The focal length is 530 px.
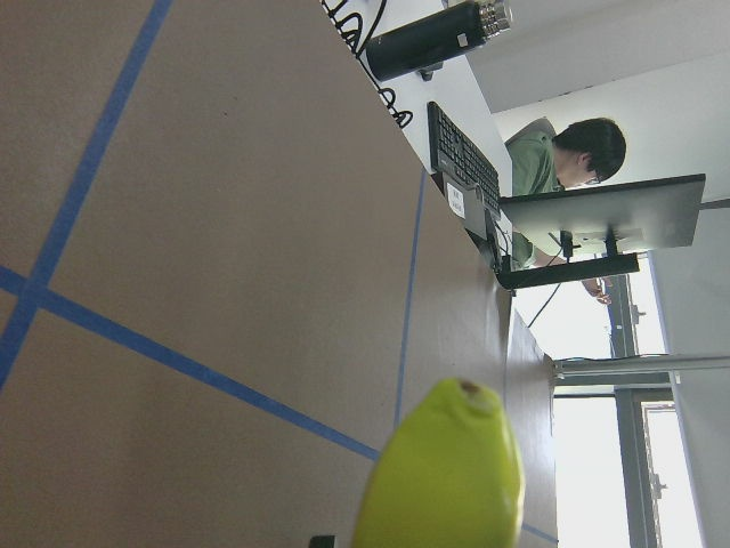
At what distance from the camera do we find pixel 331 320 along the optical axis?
1.602 feet

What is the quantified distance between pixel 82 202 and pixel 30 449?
0.13 metres

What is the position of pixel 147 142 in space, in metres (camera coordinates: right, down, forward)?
(-0.136, -0.084, 0.331)

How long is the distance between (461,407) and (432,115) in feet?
3.27

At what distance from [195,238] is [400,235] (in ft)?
1.07

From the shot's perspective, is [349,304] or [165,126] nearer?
[165,126]

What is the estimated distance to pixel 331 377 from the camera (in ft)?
1.56

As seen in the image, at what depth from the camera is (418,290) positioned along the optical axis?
2.188 ft

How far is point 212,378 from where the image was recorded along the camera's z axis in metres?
0.35

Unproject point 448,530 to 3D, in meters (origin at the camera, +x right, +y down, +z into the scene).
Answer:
(0.021, 0.064, 0.134)

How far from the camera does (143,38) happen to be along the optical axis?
33.8 cm

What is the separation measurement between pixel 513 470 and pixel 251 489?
0.894ft

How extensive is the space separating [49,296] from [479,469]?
23.1 cm

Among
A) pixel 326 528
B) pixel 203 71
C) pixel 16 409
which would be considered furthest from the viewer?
pixel 326 528

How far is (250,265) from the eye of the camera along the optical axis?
0.40 m

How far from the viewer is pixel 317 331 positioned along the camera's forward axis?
18.35 inches

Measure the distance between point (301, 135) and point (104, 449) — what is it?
0.31 m

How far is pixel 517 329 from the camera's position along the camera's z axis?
3.521ft

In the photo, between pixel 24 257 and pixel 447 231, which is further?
pixel 447 231

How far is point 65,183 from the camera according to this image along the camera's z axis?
28.1 centimetres

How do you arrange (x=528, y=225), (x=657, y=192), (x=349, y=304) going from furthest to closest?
1. (x=528, y=225)
2. (x=657, y=192)
3. (x=349, y=304)

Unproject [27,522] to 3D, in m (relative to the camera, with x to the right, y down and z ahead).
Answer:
(-0.157, 0.114, 0.244)

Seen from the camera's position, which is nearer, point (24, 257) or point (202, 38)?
point (24, 257)
